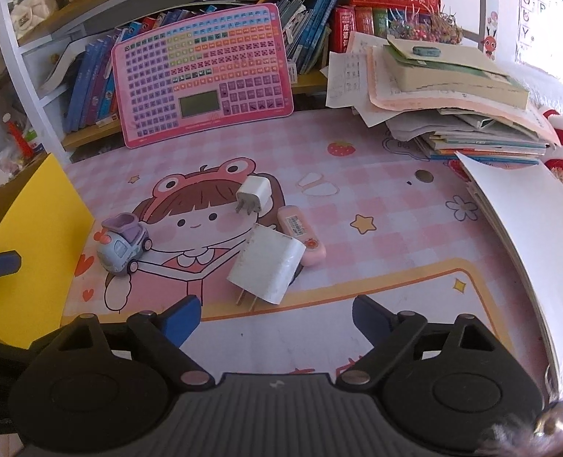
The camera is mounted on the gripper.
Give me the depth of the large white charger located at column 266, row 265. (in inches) 7.8 in
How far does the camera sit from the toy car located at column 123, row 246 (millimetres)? 235 mm
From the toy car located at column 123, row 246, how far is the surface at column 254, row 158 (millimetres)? 204 mm
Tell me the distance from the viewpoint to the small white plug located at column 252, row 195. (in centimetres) 27.2 cm
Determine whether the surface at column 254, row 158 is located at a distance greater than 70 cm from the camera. no
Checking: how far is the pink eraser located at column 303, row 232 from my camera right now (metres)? 0.238 m
